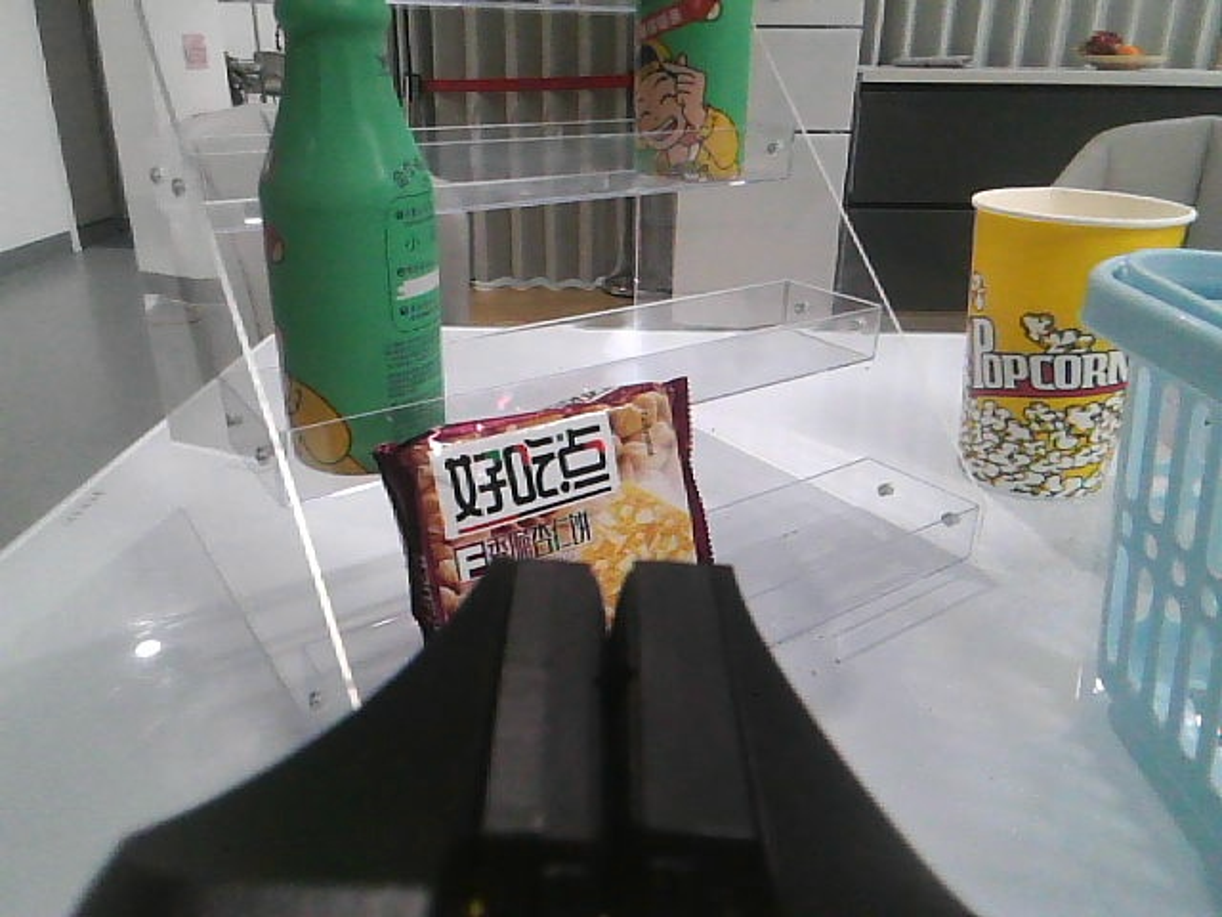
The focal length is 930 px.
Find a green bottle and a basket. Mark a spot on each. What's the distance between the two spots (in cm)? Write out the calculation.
Green bottle: at (346, 186), depth ≈ 34.2 cm
Basket: at (1156, 300), depth ≈ 31.1 cm
Offset across the image ≈ 28.0 cm
Depth offset = 34.2 − 31.1 = 3.1 cm
Straight-line distance = √(offset across the image² + depth offset²) = √(28.0² + 3.1²) = 28.2 cm
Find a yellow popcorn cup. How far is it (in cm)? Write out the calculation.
Pixel: (1045, 381)
Opposite edges: (1068, 495), (1085, 192)
Apparent span = √((1085 − 1068)² + (495 − 192)²) = 303 px
Real span ≈ 19.1 cm
Depth = focal length × real span ÷ apparent span = 930 × 19.1 ÷ 303 = 58.6 cm
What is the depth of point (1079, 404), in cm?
55.8
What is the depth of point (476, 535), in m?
0.354
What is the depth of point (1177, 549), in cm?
33.3
